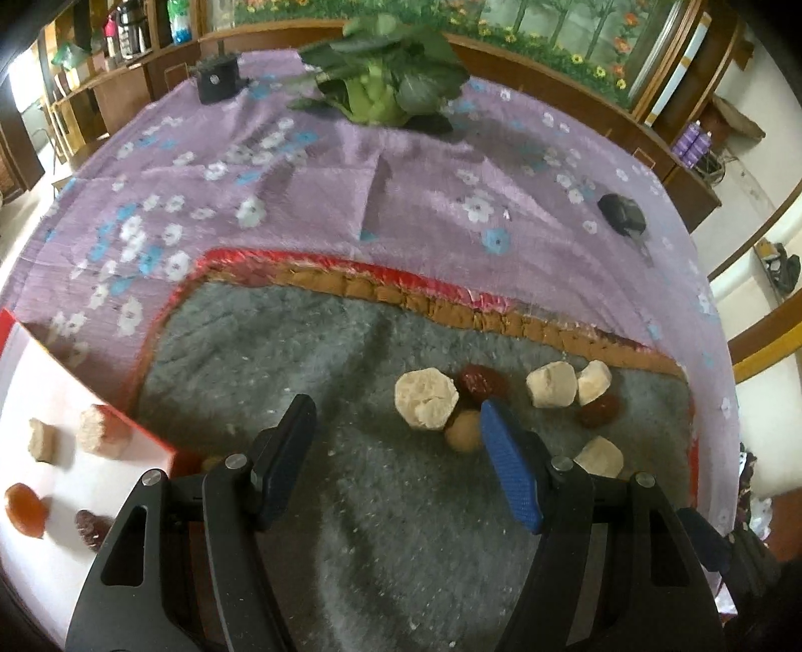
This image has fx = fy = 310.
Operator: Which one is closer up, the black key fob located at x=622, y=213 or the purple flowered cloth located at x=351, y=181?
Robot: The purple flowered cloth.
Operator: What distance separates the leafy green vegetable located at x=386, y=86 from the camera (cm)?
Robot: 20.5cm.
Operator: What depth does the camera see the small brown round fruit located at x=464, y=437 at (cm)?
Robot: 12.2cm.
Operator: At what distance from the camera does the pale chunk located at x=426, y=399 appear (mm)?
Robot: 129mm.
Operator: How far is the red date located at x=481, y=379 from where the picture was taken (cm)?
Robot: 13.9cm.
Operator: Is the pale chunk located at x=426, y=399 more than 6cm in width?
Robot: No.
